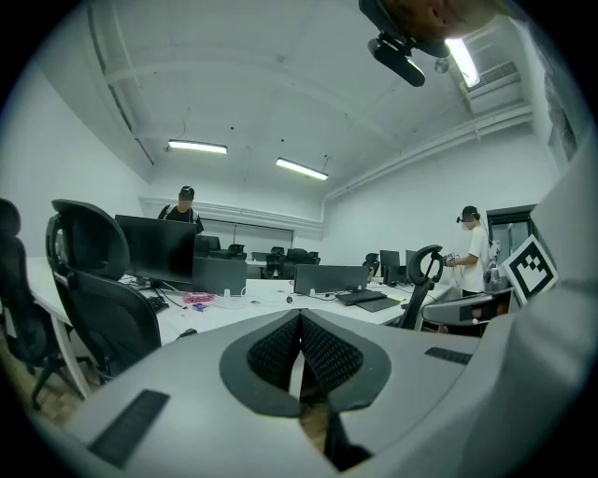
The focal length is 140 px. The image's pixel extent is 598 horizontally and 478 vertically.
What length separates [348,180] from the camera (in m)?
3.511

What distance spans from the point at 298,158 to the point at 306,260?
2596 millimetres

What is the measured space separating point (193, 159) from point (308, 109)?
10.352 ft

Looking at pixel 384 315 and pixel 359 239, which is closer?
pixel 384 315

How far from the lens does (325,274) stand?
1.168m

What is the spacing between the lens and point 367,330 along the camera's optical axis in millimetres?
68

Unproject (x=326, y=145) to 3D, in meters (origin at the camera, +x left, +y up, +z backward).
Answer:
(-0.609, 2.106, -2.709)

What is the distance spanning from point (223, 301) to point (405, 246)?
2758mm

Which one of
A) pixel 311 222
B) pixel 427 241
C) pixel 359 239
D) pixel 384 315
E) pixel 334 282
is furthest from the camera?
pixel 311 222

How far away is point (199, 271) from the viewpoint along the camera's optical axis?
0.809 metres

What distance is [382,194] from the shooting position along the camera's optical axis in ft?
8.892

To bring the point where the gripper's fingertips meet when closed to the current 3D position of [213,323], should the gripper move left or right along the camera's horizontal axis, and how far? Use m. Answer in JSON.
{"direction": "left", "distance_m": 0.382}

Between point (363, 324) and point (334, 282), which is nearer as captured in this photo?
point (363, 324)

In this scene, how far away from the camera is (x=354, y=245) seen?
3.288m

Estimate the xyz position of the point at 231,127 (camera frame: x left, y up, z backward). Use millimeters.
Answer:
(1362, 2309, -2238)

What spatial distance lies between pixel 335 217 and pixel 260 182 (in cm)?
238.1

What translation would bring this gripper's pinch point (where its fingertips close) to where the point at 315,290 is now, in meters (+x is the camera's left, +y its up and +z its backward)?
(-0.130, -0.359, -1.019)

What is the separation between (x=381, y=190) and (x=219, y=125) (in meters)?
3.686

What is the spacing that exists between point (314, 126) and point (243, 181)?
7.438 ft

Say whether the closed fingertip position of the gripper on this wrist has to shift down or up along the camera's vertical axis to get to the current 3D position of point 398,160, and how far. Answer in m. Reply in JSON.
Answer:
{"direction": "up", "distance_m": 1.573}

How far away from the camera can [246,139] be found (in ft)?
8.491

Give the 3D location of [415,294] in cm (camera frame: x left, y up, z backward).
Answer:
(-38.6, -17.7, -37.3)

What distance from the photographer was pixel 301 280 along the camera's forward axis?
1084 mm

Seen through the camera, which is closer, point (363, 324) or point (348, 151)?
point (363, 324)

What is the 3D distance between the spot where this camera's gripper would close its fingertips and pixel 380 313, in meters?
0.910

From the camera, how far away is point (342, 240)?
12.103 feet

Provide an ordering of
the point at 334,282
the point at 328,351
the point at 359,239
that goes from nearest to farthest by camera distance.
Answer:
1. the point at 328,351
2. the point at 334,282
3. the point at 359,239
